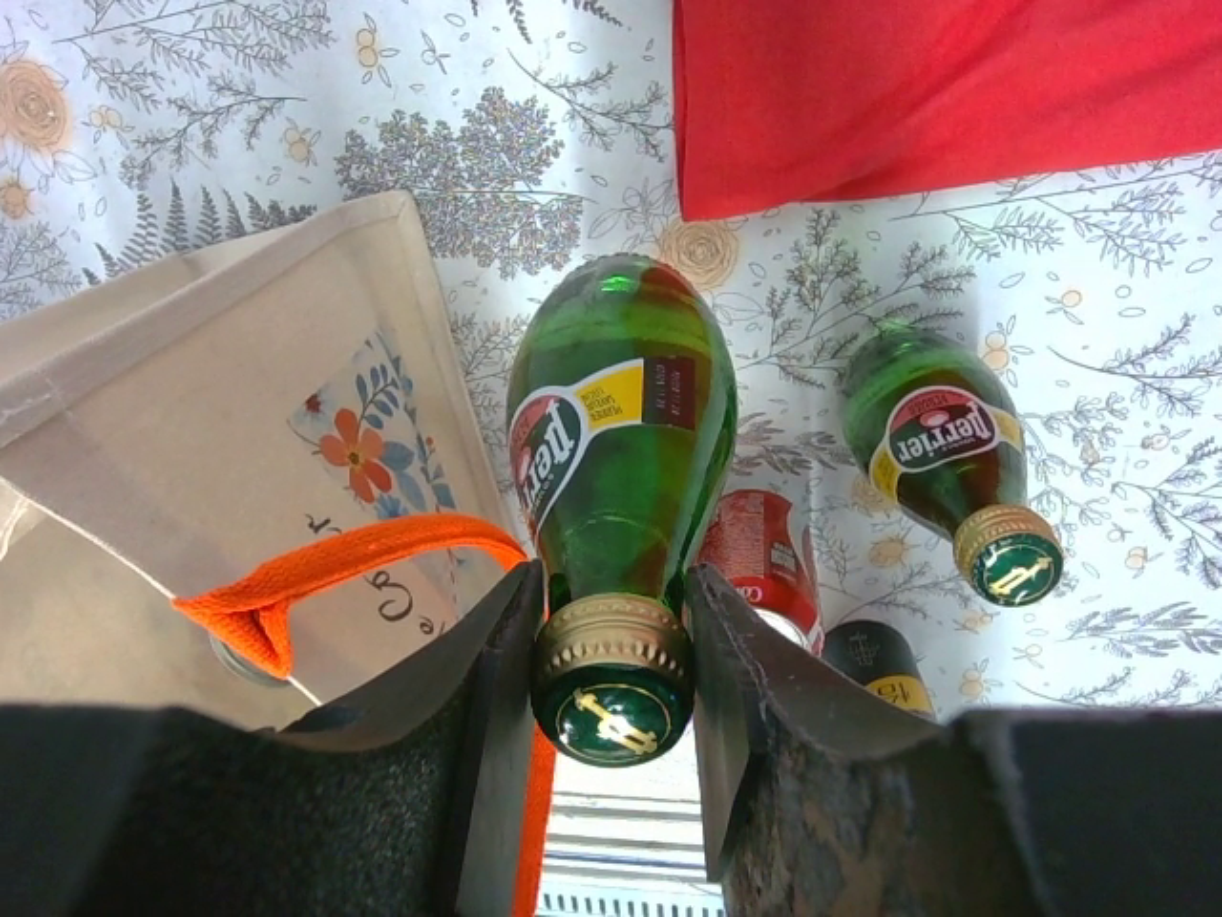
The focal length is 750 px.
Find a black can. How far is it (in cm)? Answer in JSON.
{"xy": [867, 650], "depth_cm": 40.6}
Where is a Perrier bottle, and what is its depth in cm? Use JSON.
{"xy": [621, 383], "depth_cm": 17.5}
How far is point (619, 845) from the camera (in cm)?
54.5
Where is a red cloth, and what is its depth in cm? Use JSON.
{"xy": [808, 100], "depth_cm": 32.8}
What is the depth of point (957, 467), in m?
0.251
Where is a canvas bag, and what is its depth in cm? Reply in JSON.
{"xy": [249, 400], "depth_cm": 26.2}
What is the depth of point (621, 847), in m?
0.545
